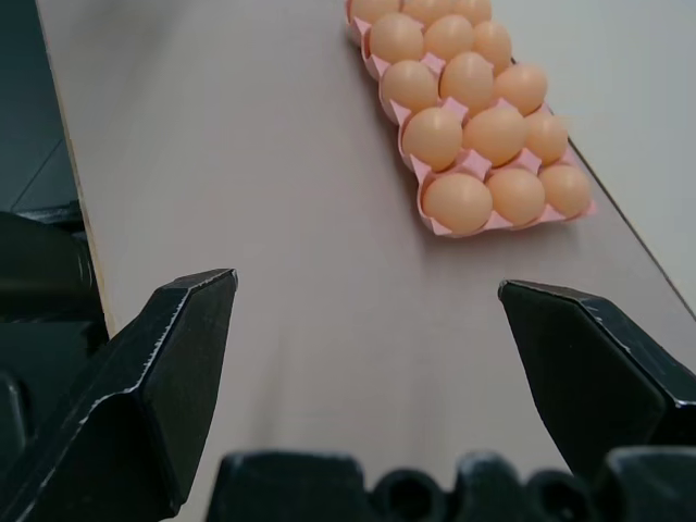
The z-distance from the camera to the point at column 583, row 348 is 0.07m.
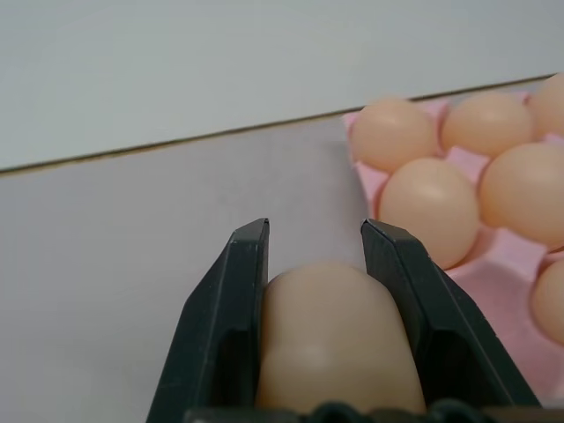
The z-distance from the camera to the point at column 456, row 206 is 0.13m.
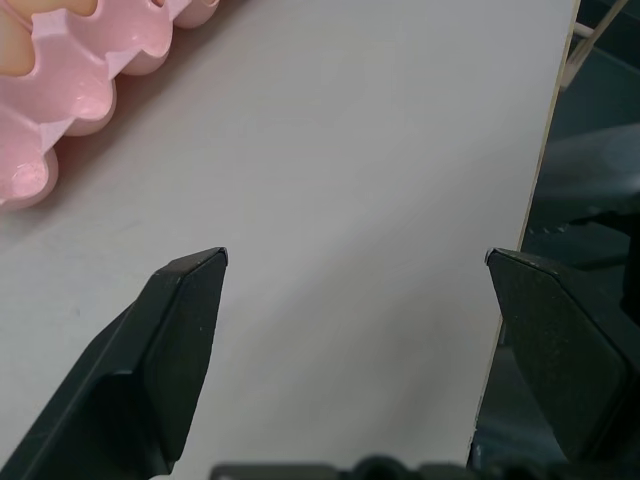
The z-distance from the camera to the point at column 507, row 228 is 0.19m.
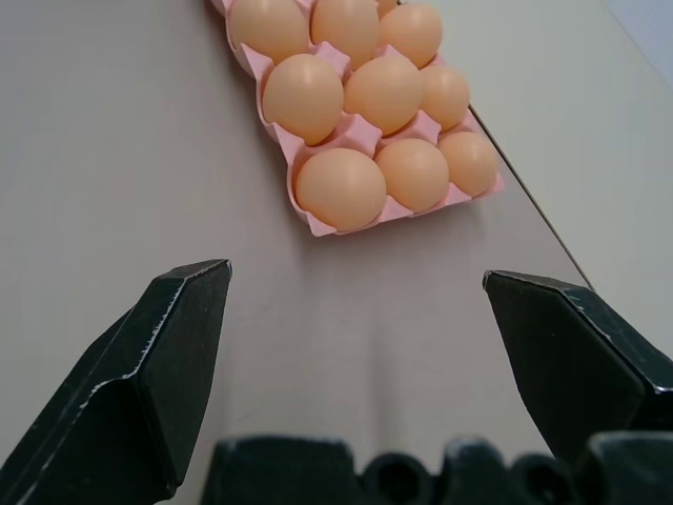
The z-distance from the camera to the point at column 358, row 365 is 0.19m.
